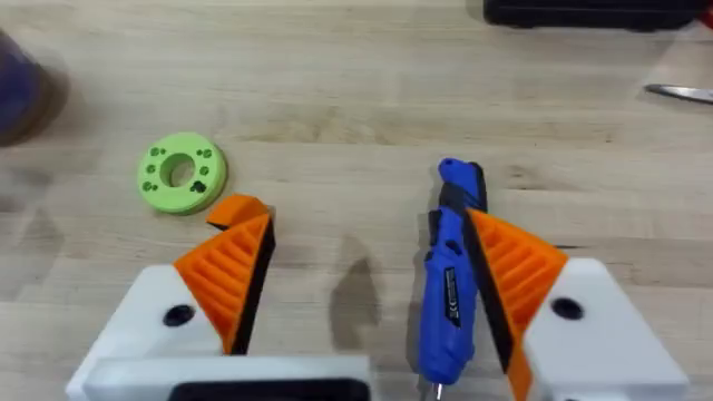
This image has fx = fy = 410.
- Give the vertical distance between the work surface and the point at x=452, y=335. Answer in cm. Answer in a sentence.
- It's 4.5 cm up.
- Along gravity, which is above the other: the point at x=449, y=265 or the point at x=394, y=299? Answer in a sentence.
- It's the point at x=449, y=265.
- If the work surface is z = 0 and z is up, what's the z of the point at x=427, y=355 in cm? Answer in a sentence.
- Its height is 4.0 cm.
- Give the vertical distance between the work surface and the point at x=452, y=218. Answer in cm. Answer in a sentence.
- Its height is 3.6 cm.
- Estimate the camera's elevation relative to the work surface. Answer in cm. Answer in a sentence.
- It's 40.8 cm up.
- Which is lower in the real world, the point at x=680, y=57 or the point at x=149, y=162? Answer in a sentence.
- The point at x=680, y=57 is lower.
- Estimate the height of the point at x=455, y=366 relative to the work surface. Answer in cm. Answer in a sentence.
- Its height is 4.0 cm.
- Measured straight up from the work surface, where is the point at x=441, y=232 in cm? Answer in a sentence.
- Its height is 3.4 cm.
